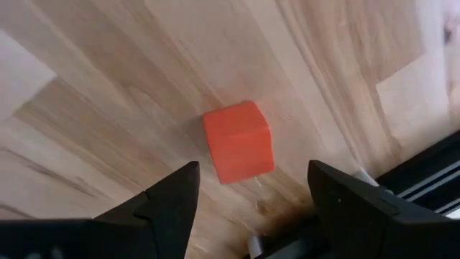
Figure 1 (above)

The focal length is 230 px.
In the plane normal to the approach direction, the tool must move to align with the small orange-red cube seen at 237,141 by 0.9 cm to the left and 1.1 cm up.
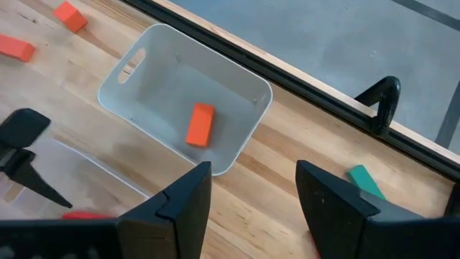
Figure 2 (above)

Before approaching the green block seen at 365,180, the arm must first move 17.8 cm to the right and 13.0 cm down.
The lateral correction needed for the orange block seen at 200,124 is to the left.
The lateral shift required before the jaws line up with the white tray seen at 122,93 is 17.3 cm to the left.
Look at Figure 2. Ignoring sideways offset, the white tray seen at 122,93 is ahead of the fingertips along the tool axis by 23.9 cm.
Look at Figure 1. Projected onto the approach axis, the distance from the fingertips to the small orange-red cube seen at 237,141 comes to 0.7 cm.
